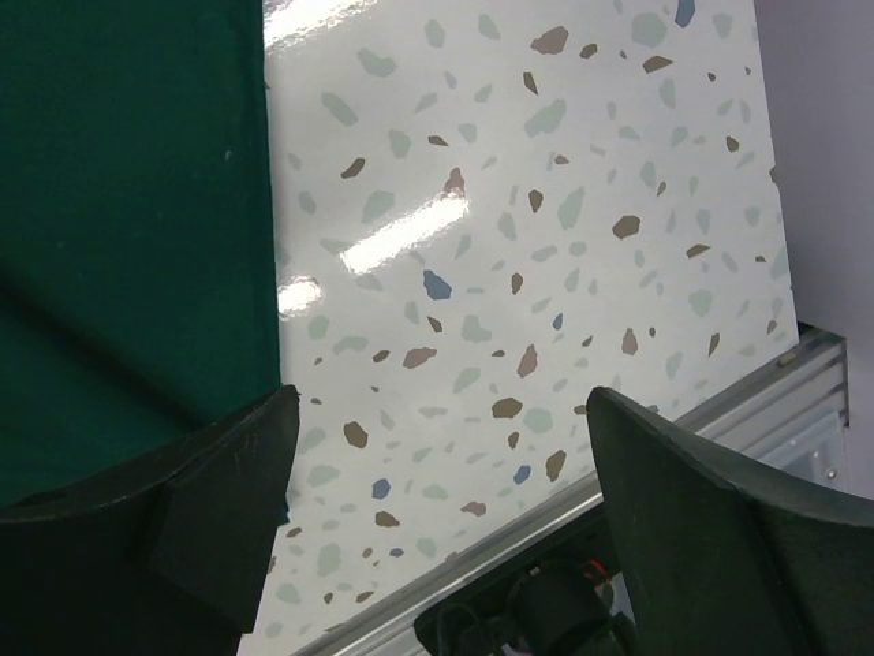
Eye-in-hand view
Input: How far do I need to slide sideways to line up with the wrap at column 123, row 205? In centimetres, please. No need to be exact.
Output: left by 15
Input: how much distance between gripper fingers and the rail at column 765, row 410
In centimetres, please. No need to be exact.
Output: 38
Input: Along the gripper's pointing direction, would the wrap at column 123, row 205 lie beyond a 27 centimeters advance? (Y/N)
Output: N
